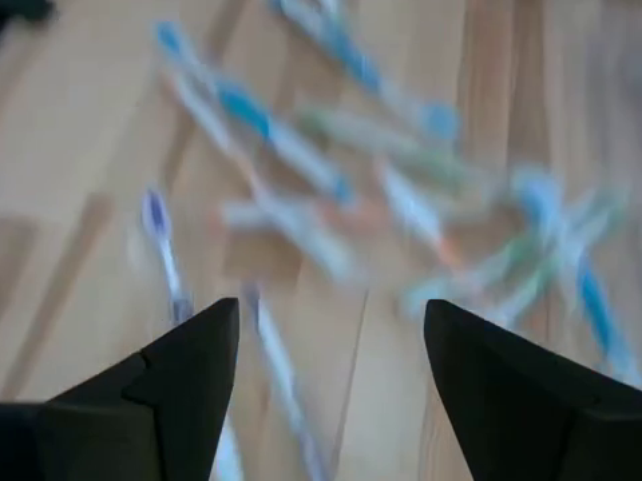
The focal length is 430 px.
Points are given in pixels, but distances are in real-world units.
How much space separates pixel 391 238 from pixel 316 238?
5.0 centimetres

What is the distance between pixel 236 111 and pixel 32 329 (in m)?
0.182

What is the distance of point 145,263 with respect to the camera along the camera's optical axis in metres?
0.245

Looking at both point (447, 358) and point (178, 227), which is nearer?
point (447, 358)

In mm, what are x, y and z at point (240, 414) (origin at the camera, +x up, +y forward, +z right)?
(-93, 227, -43)

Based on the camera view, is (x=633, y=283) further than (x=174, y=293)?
Yes

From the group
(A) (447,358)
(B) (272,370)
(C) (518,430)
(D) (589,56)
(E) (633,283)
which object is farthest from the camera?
(D) (589,56)

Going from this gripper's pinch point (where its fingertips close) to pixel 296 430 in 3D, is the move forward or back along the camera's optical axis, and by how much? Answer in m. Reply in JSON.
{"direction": "forward", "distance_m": 0.121}

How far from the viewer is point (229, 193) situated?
273 millimetres

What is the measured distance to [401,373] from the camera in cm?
25.5

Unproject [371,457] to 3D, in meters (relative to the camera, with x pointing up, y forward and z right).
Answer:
(-0.117, 0.234, 0.027)

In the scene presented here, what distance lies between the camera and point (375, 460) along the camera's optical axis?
23.4 centimetres

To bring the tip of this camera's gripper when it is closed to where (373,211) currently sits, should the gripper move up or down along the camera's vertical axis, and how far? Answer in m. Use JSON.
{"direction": "up", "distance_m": 0.038}

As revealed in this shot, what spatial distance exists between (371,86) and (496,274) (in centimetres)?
16.3

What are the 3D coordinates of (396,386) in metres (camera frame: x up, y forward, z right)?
(-0.084, 0.251, 0.043)

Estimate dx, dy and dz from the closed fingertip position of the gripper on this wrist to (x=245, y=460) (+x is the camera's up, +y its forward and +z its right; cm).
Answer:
(-9.4, 11.0, -4.2)

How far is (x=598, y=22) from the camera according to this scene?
0.419 meters

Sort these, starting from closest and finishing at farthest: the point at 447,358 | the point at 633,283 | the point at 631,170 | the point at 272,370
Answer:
the point at 447,358
the point at 272,370
the point at 633,283
the point at 631,170

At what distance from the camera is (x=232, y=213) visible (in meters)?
0.264

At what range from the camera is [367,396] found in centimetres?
24.5

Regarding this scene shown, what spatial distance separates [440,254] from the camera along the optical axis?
11.29 inches

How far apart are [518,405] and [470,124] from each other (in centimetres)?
30.1

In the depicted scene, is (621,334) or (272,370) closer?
(272,370)

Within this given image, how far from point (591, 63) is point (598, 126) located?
0.069m

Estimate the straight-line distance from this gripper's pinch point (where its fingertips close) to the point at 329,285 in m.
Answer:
0.156

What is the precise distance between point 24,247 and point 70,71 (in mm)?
128

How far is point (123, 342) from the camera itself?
0.227 meters
